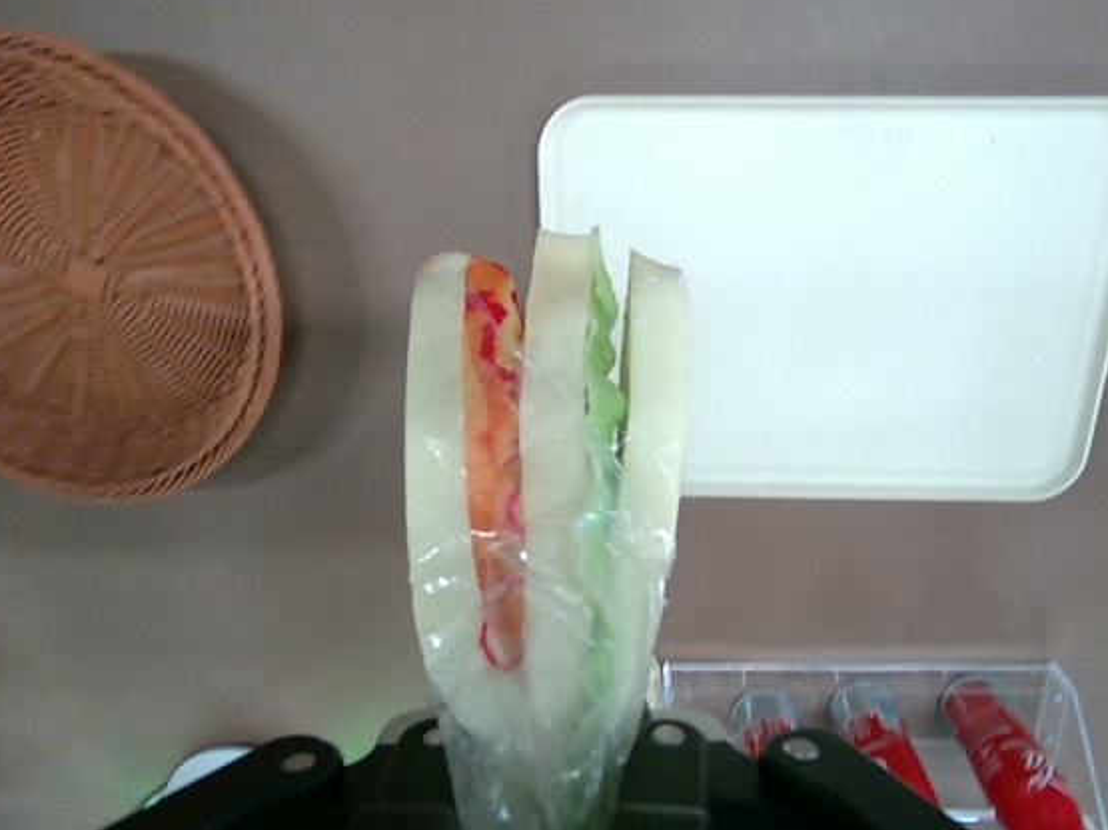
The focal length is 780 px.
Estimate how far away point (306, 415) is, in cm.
56.0
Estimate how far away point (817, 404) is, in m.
0.540
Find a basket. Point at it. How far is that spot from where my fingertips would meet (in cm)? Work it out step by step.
Where the fingertips would meet: at (563, 673), depth ~ 16.3 cm
Basket: at (128, 306), depth ~ 52.5 cm
Ahead = object depth - fingertip depth = 52.5 - 16.3 = 36.2 cm
Right of the fingertips ~ -32.3 cm
Down from the fingertips ~ -13.4 cm
Distance = sqrt(ahead**2 + right**2 + down**2) = sqrt(36.2**2 + (-32.3)**2 + (-13.4)**2) = 50.3 cm
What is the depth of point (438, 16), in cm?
46.7
